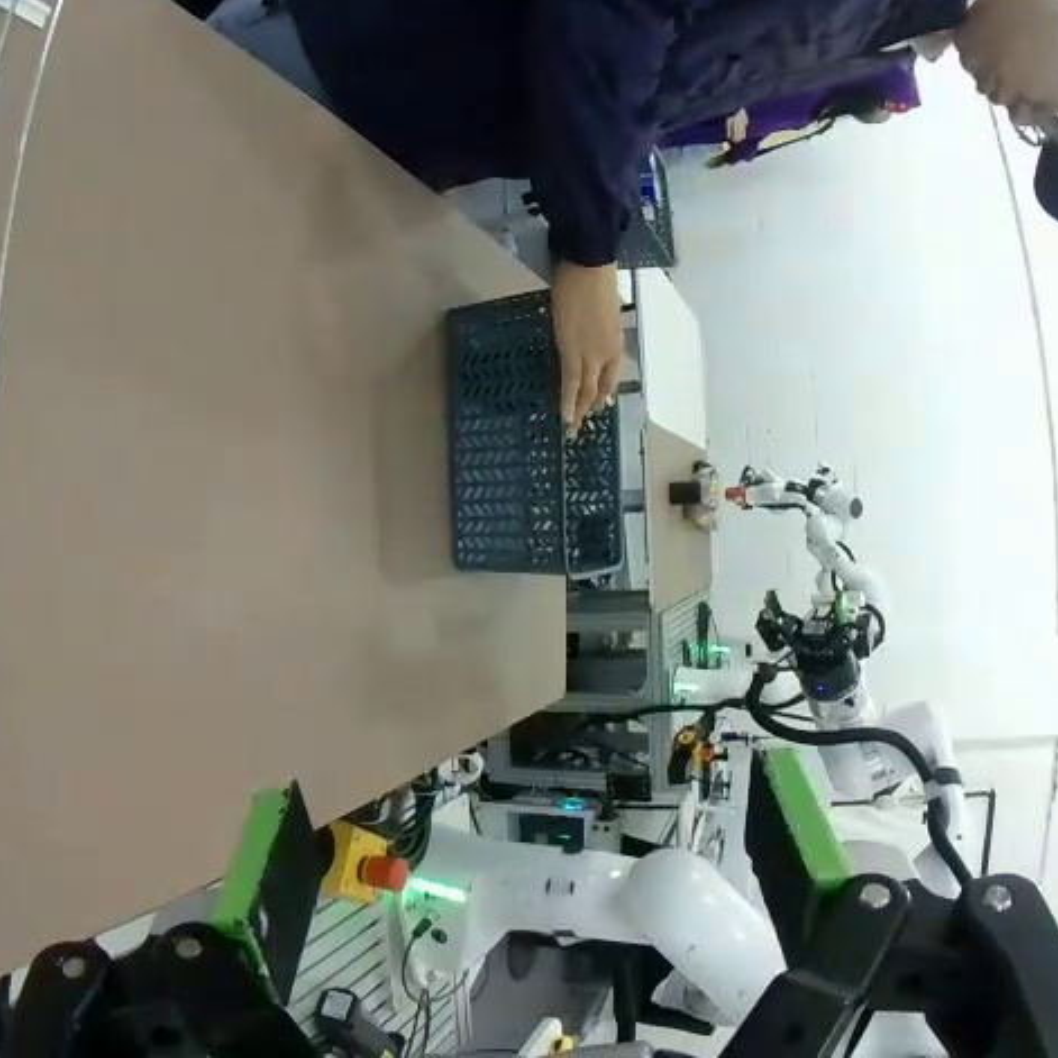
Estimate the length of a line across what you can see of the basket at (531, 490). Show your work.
Physical size ≈ 28.0 cm
Opposite edges: (526, 295), (539, 574)
Size in the image = √((539 − 526)² + (574 − 295)²) = 279 px
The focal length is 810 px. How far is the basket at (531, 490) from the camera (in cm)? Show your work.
Depth = focal length × physical size / size in the image = 810 × 28.0 / 279 = 81.3 cm
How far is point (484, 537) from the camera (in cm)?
81.6
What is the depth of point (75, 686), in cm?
39.9
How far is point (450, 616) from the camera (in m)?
0.833
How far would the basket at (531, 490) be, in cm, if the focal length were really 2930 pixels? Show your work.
Depth = focal length × physical size / size in the image = 2930 × 28.0 / 279 = 294.1 cm
